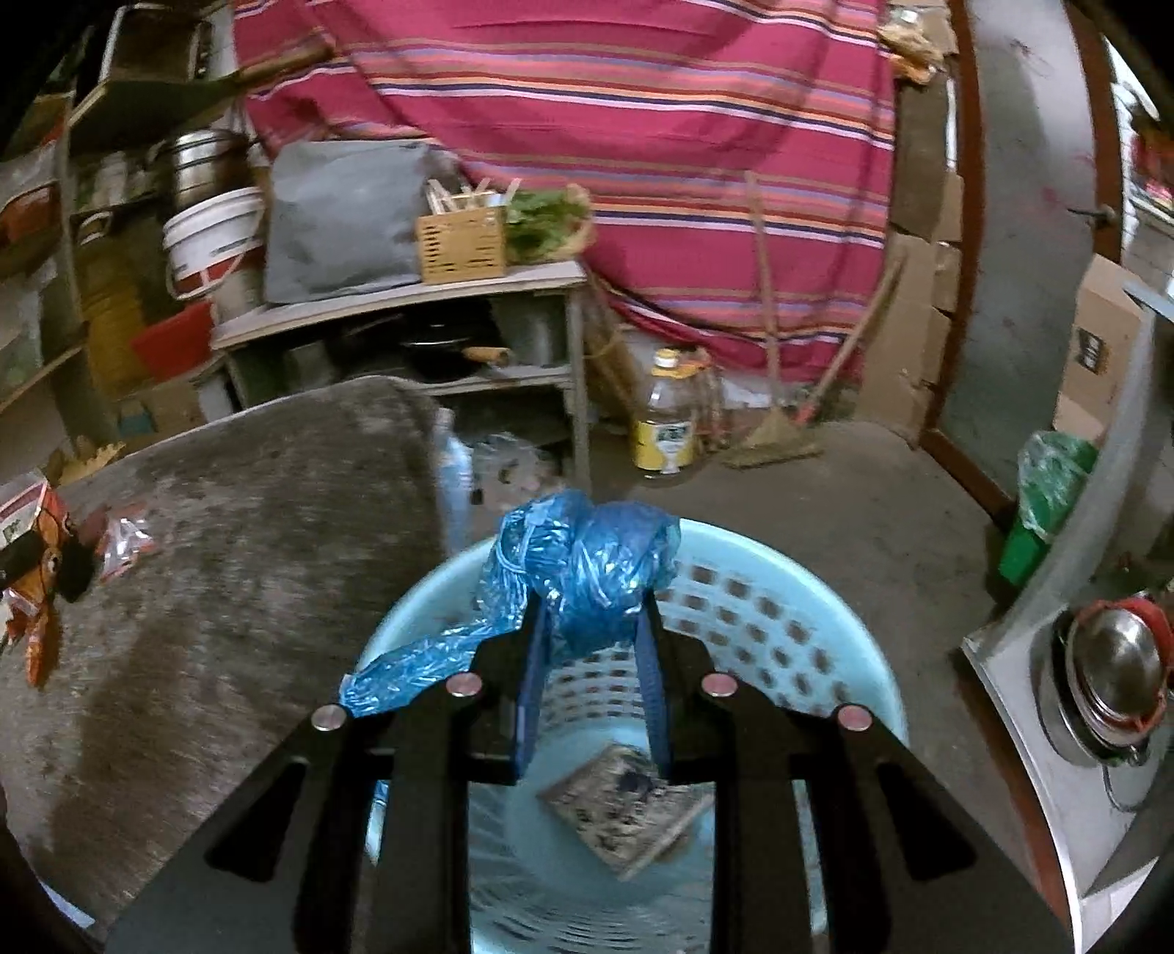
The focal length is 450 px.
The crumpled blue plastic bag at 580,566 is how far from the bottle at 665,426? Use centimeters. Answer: Roughly 97.4cm.
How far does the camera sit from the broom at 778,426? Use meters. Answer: About 1.226m from the camera.
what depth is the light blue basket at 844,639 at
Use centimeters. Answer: Estimated at 19.8cm.
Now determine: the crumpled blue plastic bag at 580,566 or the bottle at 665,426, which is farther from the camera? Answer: The more distant is the bottle.
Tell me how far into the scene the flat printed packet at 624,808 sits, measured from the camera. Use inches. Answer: Estimated at 11.2in.
